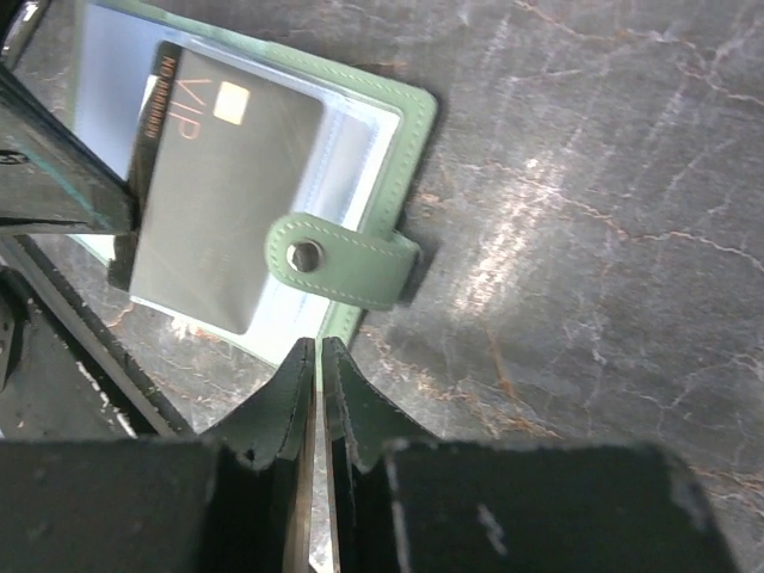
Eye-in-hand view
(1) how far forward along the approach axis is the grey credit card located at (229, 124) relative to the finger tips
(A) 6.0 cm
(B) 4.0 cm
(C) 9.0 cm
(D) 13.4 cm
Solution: A
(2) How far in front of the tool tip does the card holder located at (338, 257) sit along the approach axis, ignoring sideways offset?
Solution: 1.3 cm
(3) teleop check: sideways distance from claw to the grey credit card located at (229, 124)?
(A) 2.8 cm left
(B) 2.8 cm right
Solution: A
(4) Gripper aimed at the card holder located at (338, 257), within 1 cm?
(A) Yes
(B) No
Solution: B
